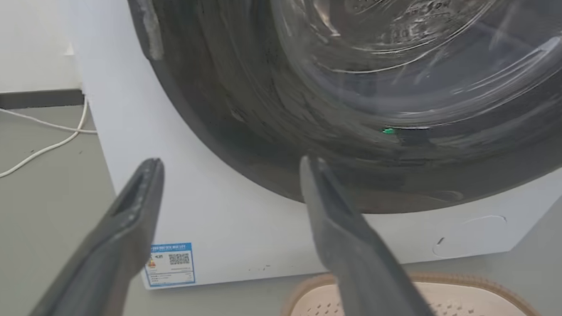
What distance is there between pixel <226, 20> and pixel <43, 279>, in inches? 22.9 in.
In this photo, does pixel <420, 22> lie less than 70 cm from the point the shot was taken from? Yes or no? Yes.
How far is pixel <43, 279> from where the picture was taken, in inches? 22.2 in.
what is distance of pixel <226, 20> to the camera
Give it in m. 0.245 m.
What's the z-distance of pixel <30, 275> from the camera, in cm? 57.1 cm.
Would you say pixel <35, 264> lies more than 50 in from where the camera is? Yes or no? No.
